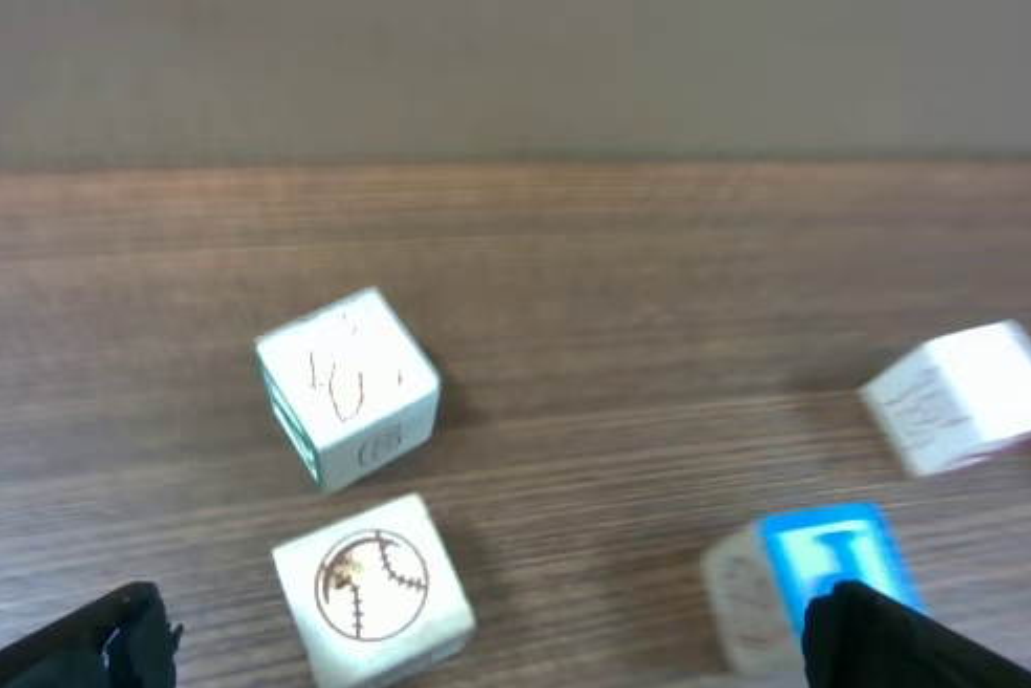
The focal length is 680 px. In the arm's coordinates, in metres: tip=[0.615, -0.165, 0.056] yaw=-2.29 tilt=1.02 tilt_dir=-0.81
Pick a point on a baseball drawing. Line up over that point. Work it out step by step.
Baseball drawing: at (369, 586)
Spot straight below the gripper: (448, 683)
Error right in the picture ≈ -0.018 m
Error up in the picture ≈ 0.013 m
Picture right, in the arm's axes = (cos(yaw), sin(yaw)) = (cos(-2.29), sin(-2.29)) = (-0.659, -0.752)
Picture up, in the arm's axes = (-sin(yaw), cos(yaw)) = (0.752, -0.659)
Move = error right × picture right + error up × picture up = -0.018 × (-0.659, -0.752) + 0.013 × (0.752, -0.659) = (0.022, 0.005) m
New position = tip + move = (0.615, -0.165) + (0.022, 0.005) = (0.637, -0.160) m
Distance to move = √(0.022² + 0.005²) = 0.023 m
Lined up before moving (within 0.02 m)? 0.023 ≥ 0.02, so no
